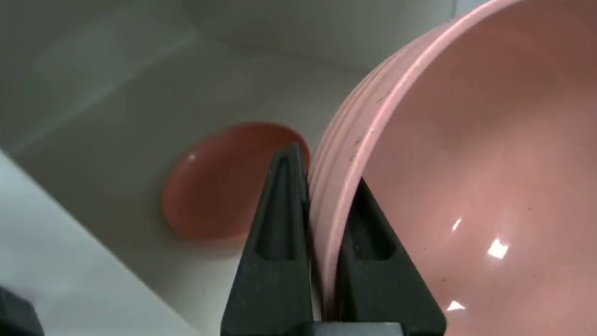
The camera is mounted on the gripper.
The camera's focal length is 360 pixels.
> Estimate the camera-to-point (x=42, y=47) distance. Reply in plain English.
About 524 millimetres.
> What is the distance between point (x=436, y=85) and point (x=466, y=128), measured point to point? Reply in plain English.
Roughly 30 millimetres in a straight line.
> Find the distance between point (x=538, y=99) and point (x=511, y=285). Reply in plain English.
Looks like 82 millimetres.
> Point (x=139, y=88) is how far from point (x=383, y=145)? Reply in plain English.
Around 575 millimetres, point to point.
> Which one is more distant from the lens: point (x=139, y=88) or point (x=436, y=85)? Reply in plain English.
It's point (x=139, y=88).
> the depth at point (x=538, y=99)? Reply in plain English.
I'd say 149 millimetres.
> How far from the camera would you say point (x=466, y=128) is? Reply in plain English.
Approximately 160 millimetres.
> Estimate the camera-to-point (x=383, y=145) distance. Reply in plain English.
The camera is 149 millimetres from point (x=383, y=145).
